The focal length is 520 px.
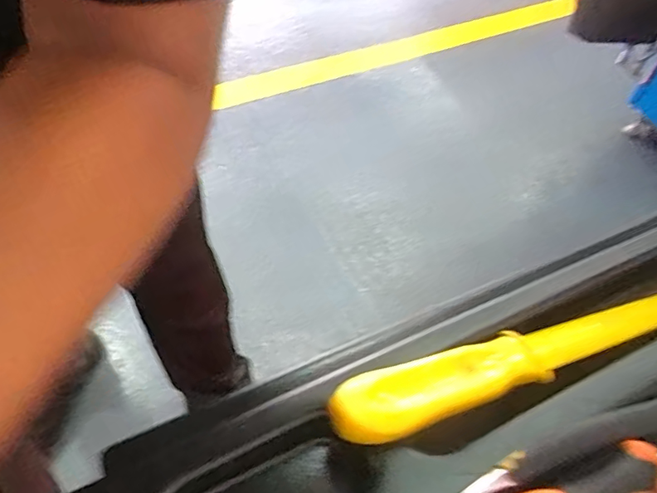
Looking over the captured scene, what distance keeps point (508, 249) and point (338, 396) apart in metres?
1.25

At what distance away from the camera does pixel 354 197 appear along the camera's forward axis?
1.34 meters

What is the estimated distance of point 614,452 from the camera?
209 millimetres

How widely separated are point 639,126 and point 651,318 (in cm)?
124.8

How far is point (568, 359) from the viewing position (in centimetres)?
27.4

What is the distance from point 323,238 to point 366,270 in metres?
0.14

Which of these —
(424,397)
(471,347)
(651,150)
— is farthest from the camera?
(651,150)

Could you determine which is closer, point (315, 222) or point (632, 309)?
point (632, 309)

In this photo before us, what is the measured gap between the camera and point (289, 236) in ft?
4.04

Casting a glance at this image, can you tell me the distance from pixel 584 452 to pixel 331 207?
1.12 metres

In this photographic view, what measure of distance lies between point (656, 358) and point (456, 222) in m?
1.22

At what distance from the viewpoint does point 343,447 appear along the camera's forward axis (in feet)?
0.85

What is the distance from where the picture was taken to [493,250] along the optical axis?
1393 mm

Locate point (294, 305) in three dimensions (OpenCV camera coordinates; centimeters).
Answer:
(-7.4, 12.6, 112.8)

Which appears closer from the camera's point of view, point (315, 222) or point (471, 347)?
point (471, 347)

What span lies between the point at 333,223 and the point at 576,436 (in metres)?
1.07

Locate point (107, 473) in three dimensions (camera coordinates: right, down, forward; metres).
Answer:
(-0.112, 0.115, 0.264)

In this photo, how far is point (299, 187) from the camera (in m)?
1.33

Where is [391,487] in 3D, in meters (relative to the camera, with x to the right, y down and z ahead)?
(0.027, 0.106, 0.231)

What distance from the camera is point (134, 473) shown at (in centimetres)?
26.2

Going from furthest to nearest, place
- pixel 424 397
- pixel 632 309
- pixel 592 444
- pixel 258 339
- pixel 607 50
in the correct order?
pixel 607 50, pixel 258 339, pixel 632 309, pixel 424 397, pixel 592 444

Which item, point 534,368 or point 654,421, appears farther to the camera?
point 534,368

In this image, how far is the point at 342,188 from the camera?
137.1 cm
